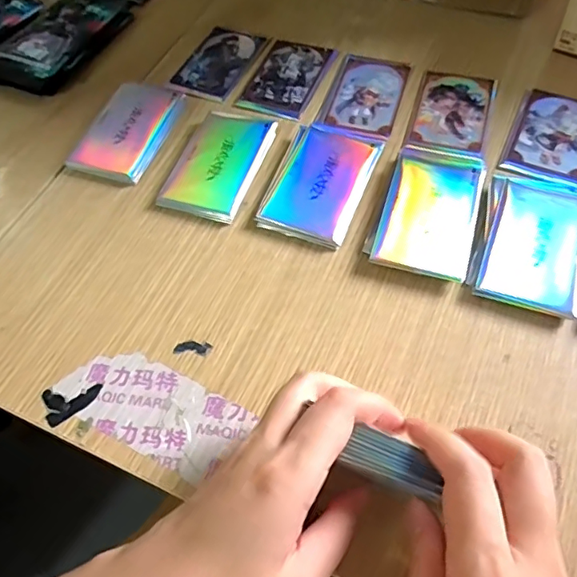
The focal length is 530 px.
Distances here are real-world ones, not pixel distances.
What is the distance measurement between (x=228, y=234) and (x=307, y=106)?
14.3cm

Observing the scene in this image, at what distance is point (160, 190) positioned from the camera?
0.393 meters

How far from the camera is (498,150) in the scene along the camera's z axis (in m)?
0.394

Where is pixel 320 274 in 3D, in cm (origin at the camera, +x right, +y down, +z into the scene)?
(2.1, -0.9, 34.8)

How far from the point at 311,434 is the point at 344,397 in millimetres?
22

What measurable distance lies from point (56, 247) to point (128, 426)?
0.146 metres

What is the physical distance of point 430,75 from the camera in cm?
44.8

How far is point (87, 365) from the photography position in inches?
12.71

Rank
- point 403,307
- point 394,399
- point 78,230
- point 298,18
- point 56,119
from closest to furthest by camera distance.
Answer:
point 394,399, point 403,307, point 78,230, point 56,119, point 298,18

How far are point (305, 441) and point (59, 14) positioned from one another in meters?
0.486

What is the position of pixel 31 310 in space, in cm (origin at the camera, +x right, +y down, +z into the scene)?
(-16.7, 1.5, 34.5)

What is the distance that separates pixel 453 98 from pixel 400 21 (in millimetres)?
123

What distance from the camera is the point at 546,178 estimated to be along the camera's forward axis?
37.5 cm

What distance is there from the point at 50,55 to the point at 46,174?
0.441 feet

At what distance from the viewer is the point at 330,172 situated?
38.5cm

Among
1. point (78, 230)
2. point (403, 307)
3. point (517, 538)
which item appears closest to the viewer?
point (517, 538)

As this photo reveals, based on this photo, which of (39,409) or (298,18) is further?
(298,18)

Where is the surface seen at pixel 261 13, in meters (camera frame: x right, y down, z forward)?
(-0.027, -0.275, 0.530)

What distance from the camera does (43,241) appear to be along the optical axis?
374 millimetres

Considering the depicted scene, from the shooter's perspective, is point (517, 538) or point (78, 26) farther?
point (78, 26)

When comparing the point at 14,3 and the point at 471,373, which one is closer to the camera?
the point at 471,373

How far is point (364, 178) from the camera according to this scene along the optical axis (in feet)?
1.271

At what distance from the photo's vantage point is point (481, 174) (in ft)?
1.214
